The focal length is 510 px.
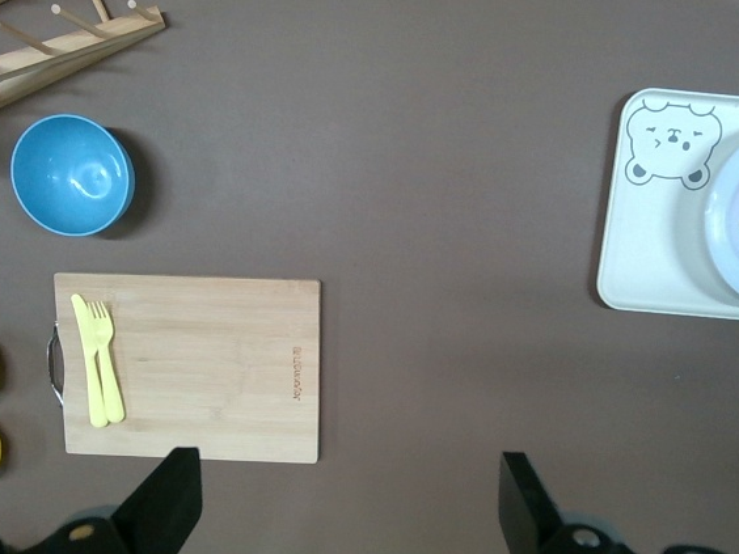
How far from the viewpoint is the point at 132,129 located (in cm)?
62.2

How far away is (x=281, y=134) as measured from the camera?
618 mm

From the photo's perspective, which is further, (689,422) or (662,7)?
(689,422)

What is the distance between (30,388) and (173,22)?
0.496 m

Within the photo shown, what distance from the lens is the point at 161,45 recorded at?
0.609 metres

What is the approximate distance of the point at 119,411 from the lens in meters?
0.648

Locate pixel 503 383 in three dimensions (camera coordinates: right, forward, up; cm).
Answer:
(17.3, 64.5, -13.7)

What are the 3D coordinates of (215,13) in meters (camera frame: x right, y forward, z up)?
(-0.180, 0.603, 0.308)

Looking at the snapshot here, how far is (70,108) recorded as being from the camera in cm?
62.1

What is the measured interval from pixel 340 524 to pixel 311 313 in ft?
0.962

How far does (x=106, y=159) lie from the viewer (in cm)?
61.0

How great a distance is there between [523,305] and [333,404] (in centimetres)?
27.3

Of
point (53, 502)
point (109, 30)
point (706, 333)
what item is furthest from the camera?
point (53, 502)

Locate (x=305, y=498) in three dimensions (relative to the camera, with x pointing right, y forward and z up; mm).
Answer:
(-85, 671, -296)

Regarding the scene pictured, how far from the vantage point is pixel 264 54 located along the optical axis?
60.7cm

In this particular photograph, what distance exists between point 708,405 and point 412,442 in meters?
0.388

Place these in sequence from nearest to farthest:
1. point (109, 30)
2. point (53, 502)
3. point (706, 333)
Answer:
point (109, 30) → point (706, 333) → point (53, 502)

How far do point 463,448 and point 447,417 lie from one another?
48mm

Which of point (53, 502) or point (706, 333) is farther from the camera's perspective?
point (53, 502)

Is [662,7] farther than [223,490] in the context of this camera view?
No

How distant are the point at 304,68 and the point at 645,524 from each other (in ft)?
2.411

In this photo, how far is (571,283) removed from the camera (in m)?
0.628

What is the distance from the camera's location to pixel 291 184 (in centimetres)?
62.4
